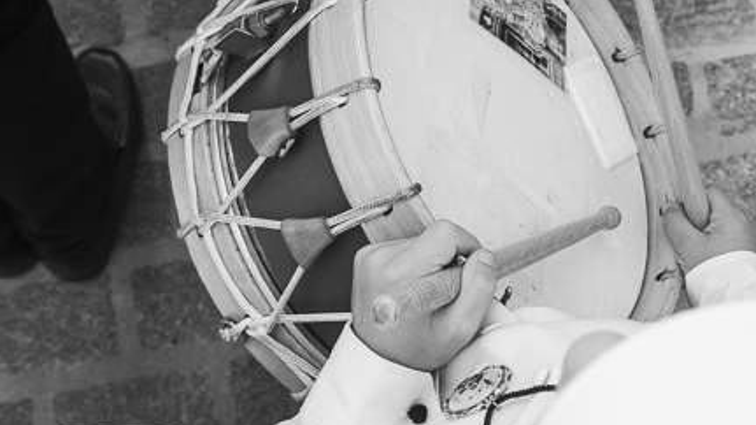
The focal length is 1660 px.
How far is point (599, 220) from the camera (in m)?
1.357
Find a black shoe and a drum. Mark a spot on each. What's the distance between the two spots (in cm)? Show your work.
Black shoe: pixel (127, 146), depth ≈ 181.8 cm
Drum: pixel (413, 120), depth ≈ 129.6 cm
Gap across the image ≈ 32.6 cm
Depth gap = 181.8 - 129.6 = 52.2 cm
Distance = √(gap across the image² + depth gap²) = √(32.6² + 52.2²) = 61.5 cm
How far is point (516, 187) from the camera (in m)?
1.337
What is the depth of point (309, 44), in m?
1.308
